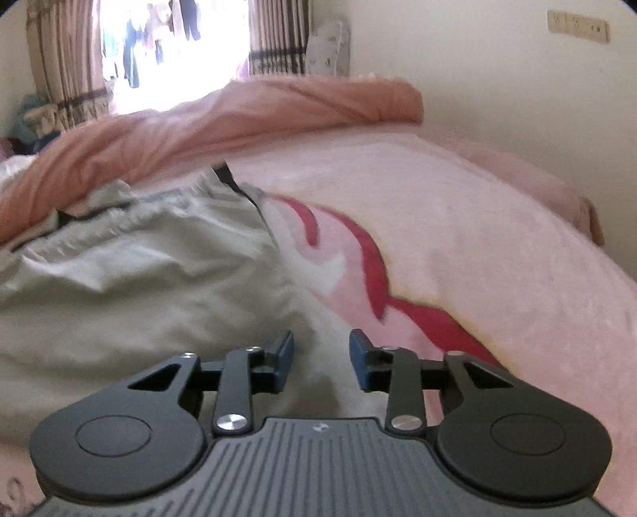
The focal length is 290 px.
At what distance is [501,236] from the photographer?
9.99 inches

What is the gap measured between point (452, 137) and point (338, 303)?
23.49 inches

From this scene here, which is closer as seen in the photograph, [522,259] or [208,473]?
[208,473]

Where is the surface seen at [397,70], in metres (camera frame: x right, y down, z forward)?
(0.493, -1.198, 1.453)

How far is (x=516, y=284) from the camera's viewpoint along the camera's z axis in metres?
0.203

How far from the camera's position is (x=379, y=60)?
1558 millimetres

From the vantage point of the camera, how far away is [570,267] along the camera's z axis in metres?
0.210

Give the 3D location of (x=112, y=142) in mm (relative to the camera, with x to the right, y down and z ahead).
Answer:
(-470, -290, 512)

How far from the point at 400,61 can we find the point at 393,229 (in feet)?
5.603

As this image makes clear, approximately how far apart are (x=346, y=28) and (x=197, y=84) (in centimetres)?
145.8

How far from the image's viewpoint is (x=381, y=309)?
7.32 inches

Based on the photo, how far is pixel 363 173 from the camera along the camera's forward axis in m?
0.381

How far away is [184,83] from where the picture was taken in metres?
2.188

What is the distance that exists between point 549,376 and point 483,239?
0.149 metres

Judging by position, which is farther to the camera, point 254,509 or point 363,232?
point 363,232

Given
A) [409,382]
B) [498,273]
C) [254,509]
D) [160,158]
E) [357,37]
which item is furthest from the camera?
[357,37]

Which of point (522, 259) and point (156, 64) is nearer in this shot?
point (522, 259)

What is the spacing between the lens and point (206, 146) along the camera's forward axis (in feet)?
1.950

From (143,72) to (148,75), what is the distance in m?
0.067

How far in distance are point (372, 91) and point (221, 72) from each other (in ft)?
7.618

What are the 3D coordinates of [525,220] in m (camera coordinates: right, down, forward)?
(0.241, -0.054, 0.275)

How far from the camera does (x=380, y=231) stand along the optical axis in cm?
25.8

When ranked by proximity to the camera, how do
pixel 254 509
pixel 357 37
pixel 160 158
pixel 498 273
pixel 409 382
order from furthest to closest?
1. pixel 357 37
2. pixel 160 158
3. pixel 498 273
4. pixel 409 382
5. pixel 254 509
